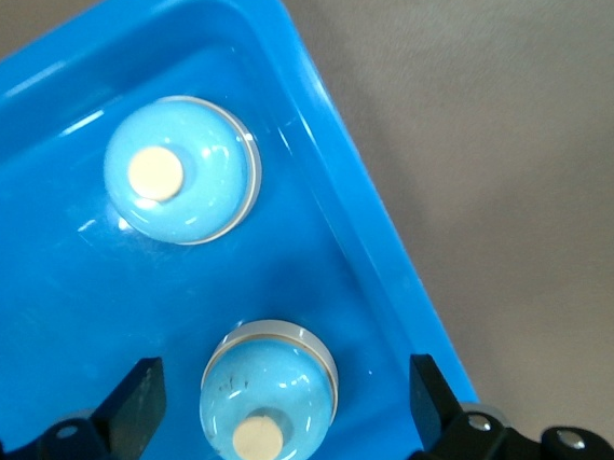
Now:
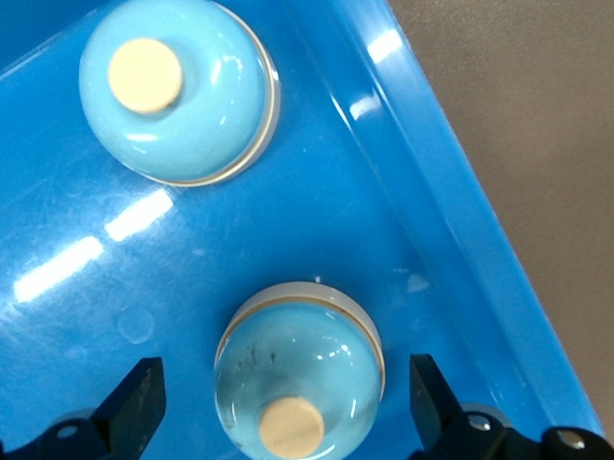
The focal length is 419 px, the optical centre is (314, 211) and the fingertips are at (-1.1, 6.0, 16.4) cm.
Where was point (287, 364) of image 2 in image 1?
[257, 390]
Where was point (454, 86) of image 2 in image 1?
[384, 158]
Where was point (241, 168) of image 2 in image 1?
[228, 230]
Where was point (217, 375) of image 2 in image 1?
[202, 395]
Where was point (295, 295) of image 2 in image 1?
[267, 333]
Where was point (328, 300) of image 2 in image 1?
[293, 337]
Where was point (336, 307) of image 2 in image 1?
[299, 343]
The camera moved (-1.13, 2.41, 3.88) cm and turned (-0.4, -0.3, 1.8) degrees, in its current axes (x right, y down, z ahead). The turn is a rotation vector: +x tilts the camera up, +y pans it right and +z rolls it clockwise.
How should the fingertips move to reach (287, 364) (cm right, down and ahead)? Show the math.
Match in image 1: (257, 390)
Lens distortion: small, but the shift is too small to rely on once the turn is undone
Estimated depth ~ 13.1 cm
Right of the camera = (x - centre x) * depth / focal length = (287 - 314) * 13.1 / 419 = -0.8 cm
Down from the camera = (y - centre y) * depth / focal length = (364 - 211) * 13.1 / 419 = 4.8 cm
Offset = (right, down, depth) - fingertips = (-0.8, 4.8, 13.1) - (-1.1, 6.0, 16.4) = (0.3, -1.2, -3.3) cm
If I closed now, would that point be between the fingertips? maybe
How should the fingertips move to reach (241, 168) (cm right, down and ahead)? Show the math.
Match in image 1: (228, 230)
Lens distortion: small
With the camera's turn undone = (228, 230) rotated by (0.4, 0.3, -1.8) degrees = (231, 230)
Parallax in y = 230 - 168 = 62 px
Pixels from centre = 230 - 211 = 19 px
Depth = (focal length * move down - pixels from centre * move ahead) / parallax = (419 * 2.41 - 19 * 3.88) / 62 = (1009.79 - 73.72) / 62 = 936.07 / 62 = 15.1 cm
Right of the camera = (x - centre x) * depth / focal length = (241 - 314) * 15.1 / 419 = -2.6 cm
Down from the camera = (y - centre y) * depth / focal length = (168 - 211) * 15.1 / 419 = -1.5 cm
Offset = (right, down, depth) - fingertips = (-2.6, -1.5, 15.1) - (-1.1, 6.0, 16.4) = (-1.5, -7.5, -1.3) cm
If I closed now, would that point be between the fingertips? no
